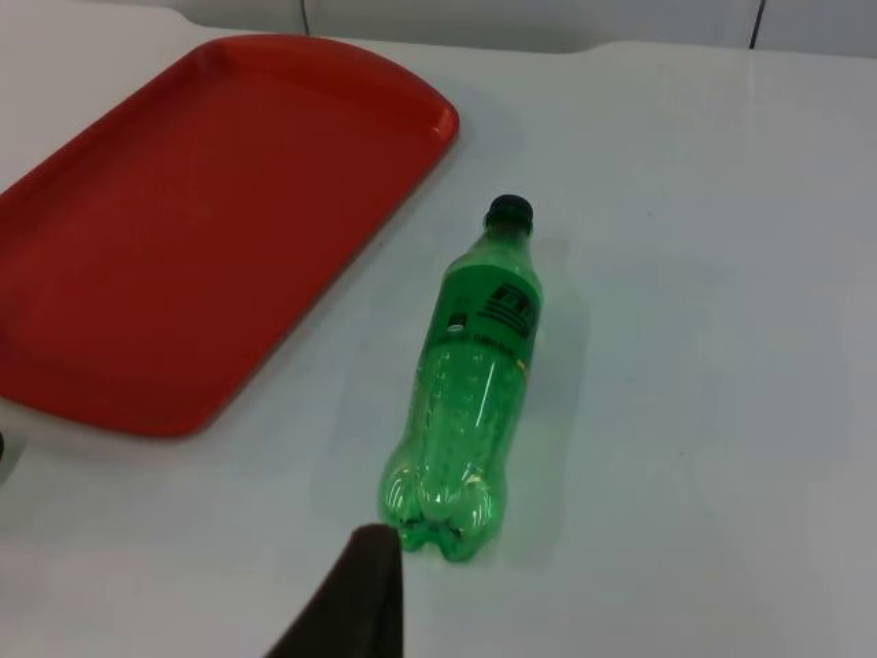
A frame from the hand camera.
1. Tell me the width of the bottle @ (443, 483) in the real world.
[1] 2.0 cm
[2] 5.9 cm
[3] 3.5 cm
[2]
